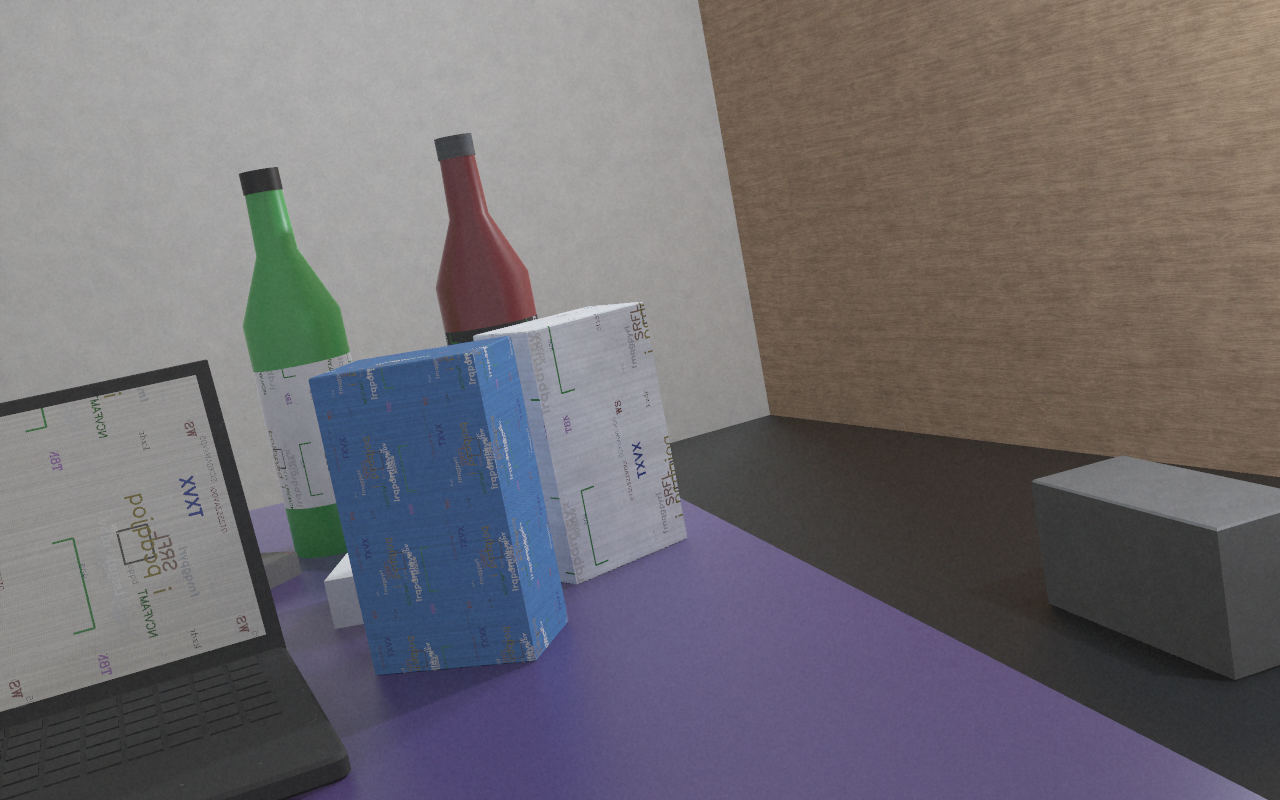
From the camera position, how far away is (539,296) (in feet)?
15.711

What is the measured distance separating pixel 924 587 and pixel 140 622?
7.698 feet

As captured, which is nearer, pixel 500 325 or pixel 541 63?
pixel 500 325

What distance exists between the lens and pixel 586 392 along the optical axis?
32.58 inches

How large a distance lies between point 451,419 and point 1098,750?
0.351 metres

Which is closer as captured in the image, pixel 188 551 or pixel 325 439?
pixel 325 439

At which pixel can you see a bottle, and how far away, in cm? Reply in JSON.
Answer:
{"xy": [285, 360], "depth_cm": 100.5}

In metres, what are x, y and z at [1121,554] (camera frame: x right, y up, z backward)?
(0.868, -0.278, -2.380)

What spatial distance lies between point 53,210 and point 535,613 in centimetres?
383.8

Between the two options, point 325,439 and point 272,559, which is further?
point 272,559

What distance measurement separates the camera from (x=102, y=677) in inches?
29.00

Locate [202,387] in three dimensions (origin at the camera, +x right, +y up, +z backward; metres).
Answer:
(-0.267, 0.008, -0.805)

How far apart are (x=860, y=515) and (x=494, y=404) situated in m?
2.966

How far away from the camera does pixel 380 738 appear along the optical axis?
2.072ft

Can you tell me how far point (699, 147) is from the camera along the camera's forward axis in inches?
198.80

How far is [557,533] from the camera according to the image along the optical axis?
0.825m

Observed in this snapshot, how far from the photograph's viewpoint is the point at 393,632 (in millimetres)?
715

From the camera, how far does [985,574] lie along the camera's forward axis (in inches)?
114.40
